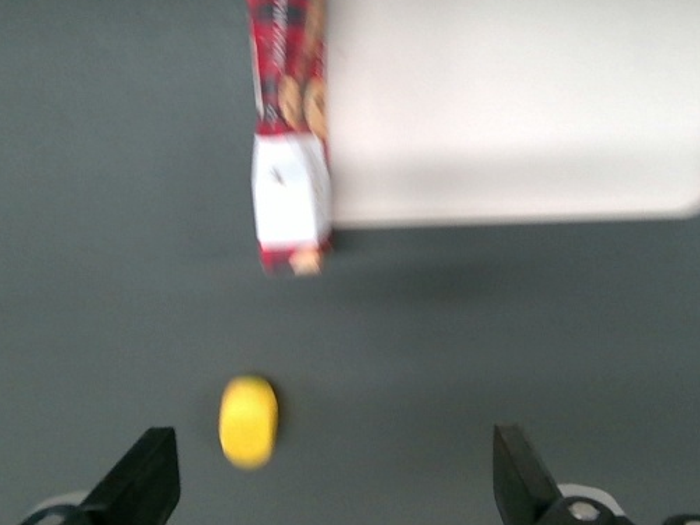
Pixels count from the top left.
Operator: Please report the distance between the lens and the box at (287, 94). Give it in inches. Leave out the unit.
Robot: 15.3
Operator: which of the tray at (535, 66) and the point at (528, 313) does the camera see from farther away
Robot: point at (528, 313)
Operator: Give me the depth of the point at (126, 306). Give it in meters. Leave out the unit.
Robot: 0.494
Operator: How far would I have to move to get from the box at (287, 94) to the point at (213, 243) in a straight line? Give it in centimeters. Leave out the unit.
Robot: 15.0
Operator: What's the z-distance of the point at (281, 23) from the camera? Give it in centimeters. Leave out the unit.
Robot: 37.3
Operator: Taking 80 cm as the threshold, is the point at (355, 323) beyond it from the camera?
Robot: no
